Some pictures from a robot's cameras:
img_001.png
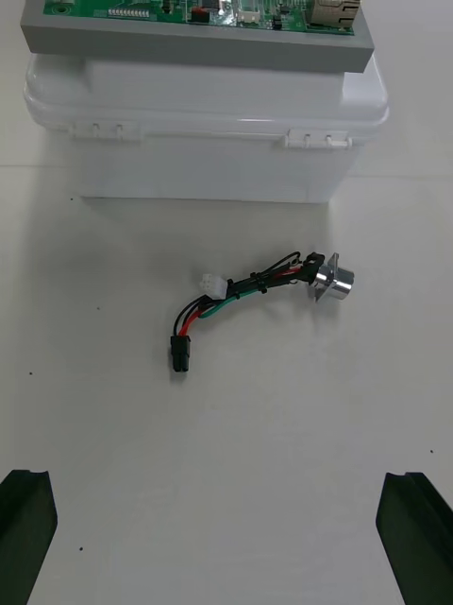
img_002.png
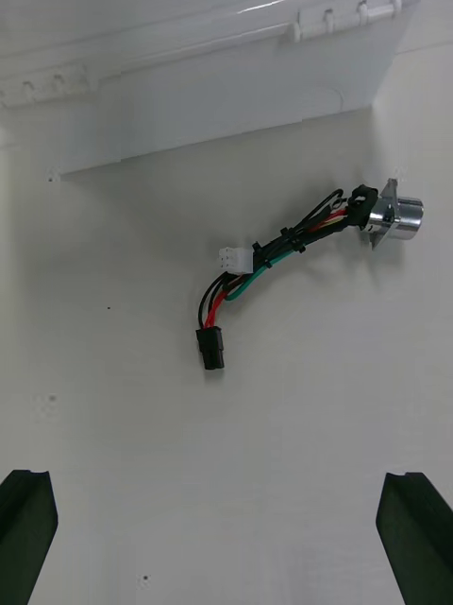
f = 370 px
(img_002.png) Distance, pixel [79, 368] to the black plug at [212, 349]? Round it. 9 cm
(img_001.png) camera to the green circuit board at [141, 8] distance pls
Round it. 20 cm
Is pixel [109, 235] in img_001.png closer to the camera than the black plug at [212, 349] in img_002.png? no
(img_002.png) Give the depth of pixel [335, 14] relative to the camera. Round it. 17 cm
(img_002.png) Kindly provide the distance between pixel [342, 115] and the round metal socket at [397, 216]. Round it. 10 cm
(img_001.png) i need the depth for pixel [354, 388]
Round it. 29 cm
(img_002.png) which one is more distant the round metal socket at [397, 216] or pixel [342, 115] pixel [342, 115]
